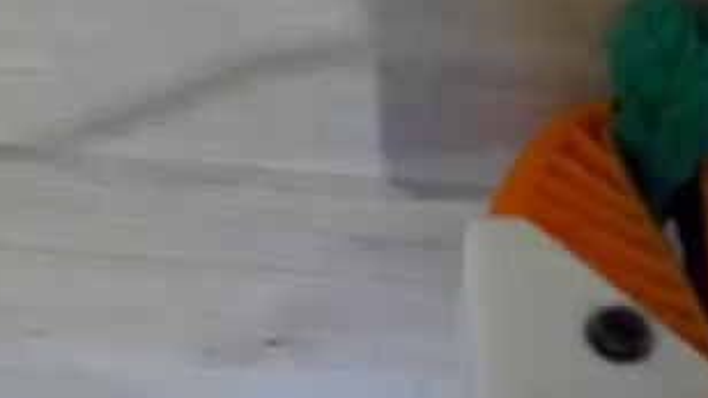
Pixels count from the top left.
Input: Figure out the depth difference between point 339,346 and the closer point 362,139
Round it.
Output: approximately 5 cm
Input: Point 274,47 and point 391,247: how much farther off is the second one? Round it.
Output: approximately 4 cm
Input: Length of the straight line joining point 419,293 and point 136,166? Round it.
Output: approximately 7 cm
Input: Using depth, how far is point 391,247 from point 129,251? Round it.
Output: approximately 6 cm
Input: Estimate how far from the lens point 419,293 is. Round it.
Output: approximately 21 cm
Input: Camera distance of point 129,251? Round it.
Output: approximately 21 cm
